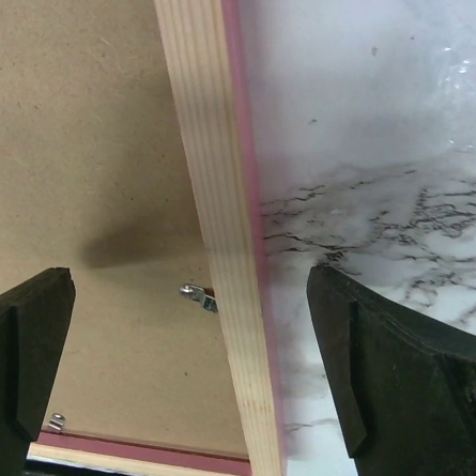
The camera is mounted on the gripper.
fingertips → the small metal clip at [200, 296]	0.019 m
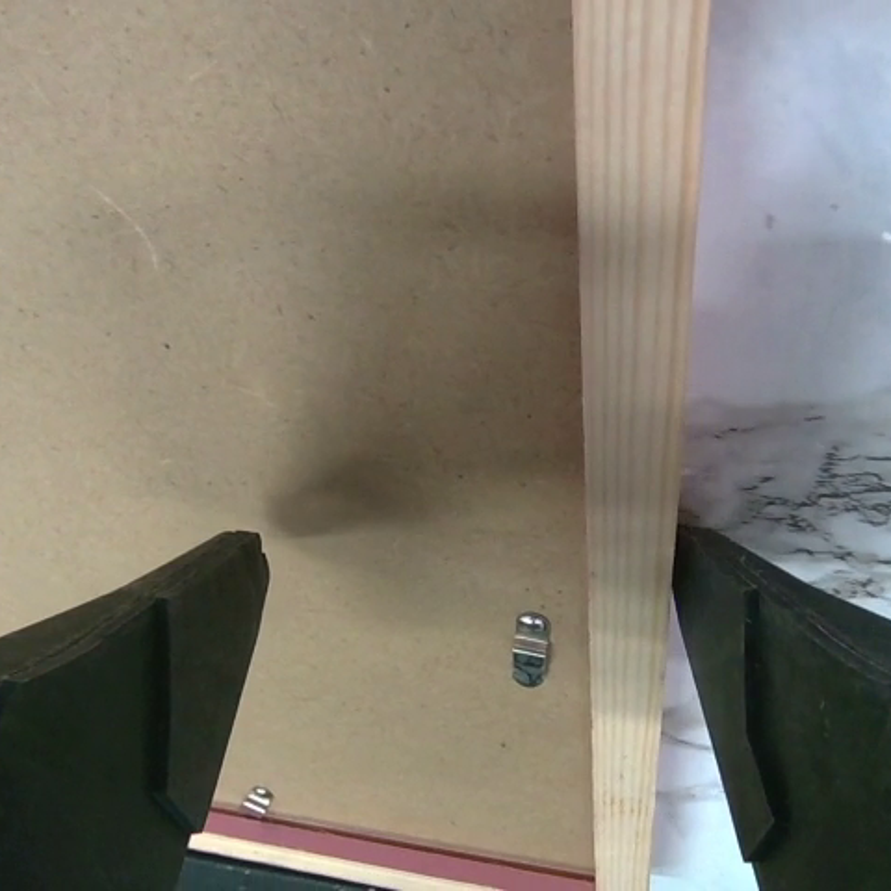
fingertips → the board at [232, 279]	0.068 m
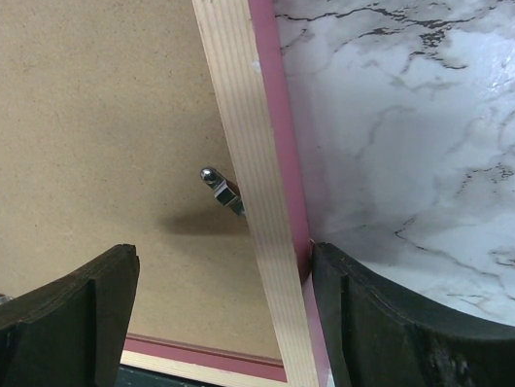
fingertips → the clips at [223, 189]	0.025 m
